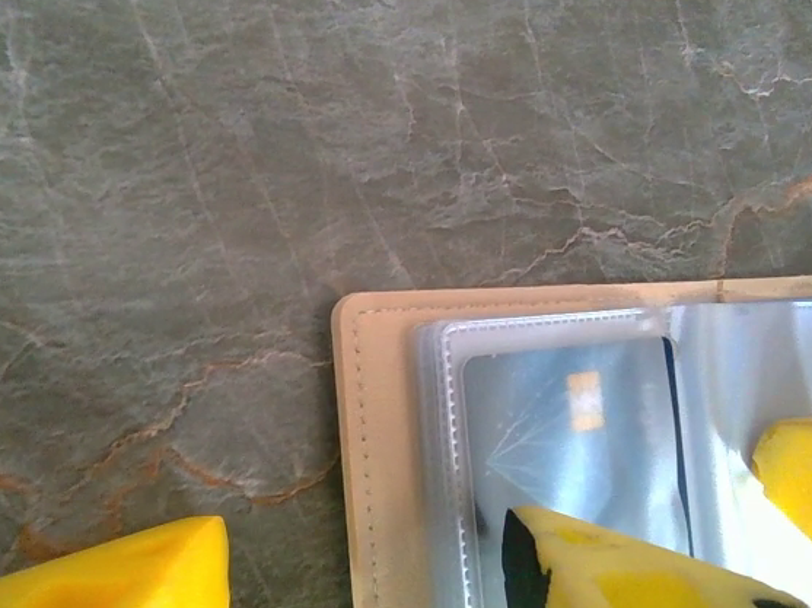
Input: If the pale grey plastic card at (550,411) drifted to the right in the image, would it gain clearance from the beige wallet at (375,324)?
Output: Yes
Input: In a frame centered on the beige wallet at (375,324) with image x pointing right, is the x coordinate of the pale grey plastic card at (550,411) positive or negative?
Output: Positive
